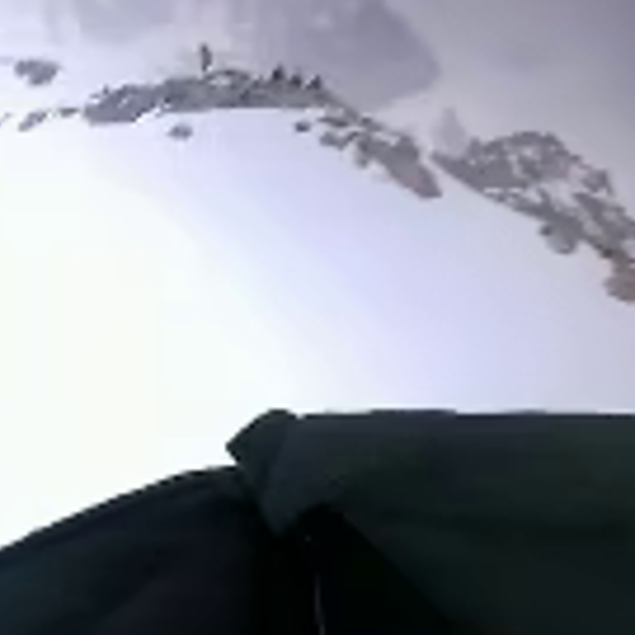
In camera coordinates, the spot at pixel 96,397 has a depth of 469mm.
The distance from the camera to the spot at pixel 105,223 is 490mm.
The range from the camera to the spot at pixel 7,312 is 465mm.
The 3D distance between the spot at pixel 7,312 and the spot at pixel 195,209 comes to 97mm.
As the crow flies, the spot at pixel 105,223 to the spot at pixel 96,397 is 77mm.
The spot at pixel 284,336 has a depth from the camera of 506mm.
